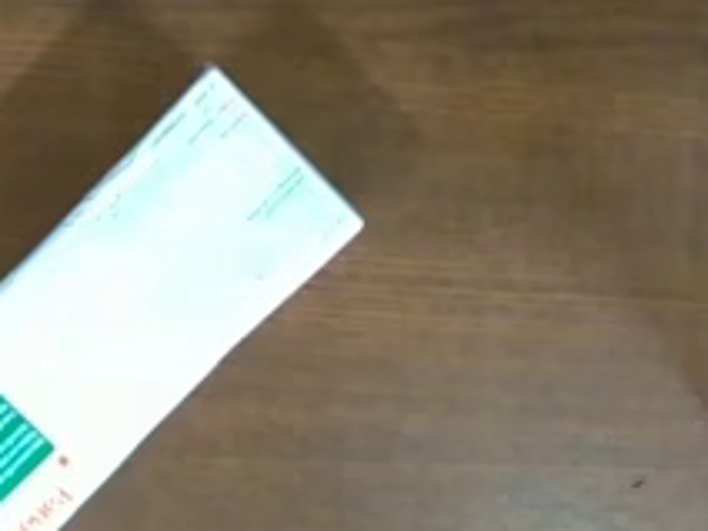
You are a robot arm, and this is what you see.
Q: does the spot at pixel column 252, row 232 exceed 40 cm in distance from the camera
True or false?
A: false
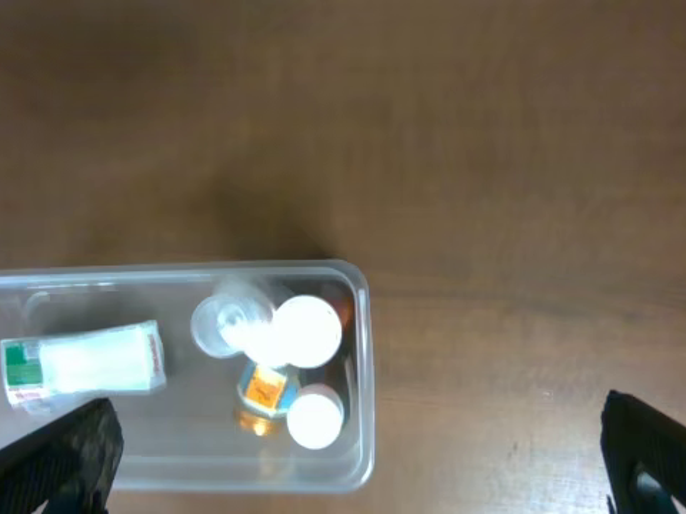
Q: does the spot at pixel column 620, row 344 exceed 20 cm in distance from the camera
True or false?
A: true
